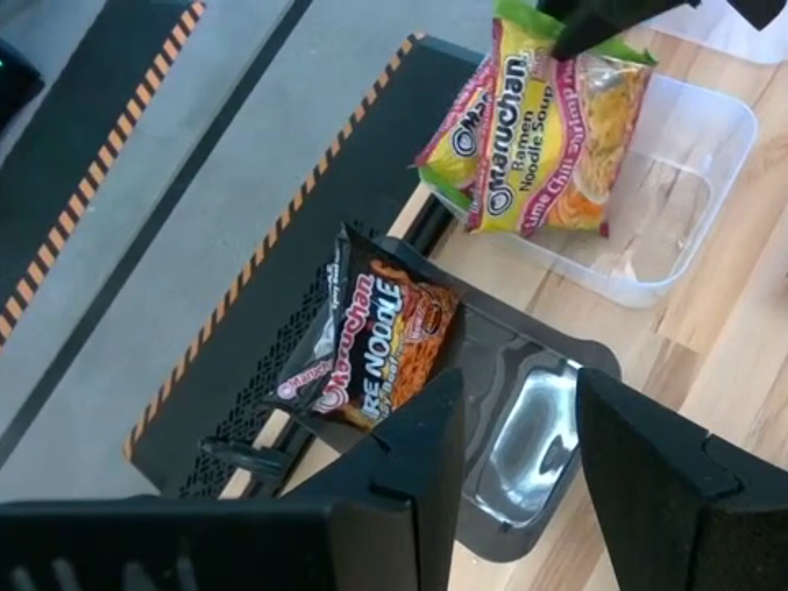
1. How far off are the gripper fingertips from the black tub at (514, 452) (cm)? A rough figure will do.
29
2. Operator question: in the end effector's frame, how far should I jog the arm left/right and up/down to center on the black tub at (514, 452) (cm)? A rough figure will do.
right by 2, down by 18
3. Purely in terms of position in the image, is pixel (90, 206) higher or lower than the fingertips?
higher
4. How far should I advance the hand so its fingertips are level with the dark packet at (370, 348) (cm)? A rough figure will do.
22
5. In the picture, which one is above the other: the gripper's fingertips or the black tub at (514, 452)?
the gripper's fingertips
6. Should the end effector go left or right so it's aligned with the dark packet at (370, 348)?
left
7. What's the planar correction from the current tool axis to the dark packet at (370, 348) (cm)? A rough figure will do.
left by 8, down by 9
